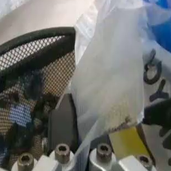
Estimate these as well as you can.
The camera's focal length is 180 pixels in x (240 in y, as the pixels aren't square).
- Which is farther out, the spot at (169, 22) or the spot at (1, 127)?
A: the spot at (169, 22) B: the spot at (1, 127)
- B
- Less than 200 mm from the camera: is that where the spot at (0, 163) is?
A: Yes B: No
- B
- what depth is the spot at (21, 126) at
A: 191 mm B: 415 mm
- B
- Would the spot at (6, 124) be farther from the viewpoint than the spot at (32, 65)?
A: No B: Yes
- A
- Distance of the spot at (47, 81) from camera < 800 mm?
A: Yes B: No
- A
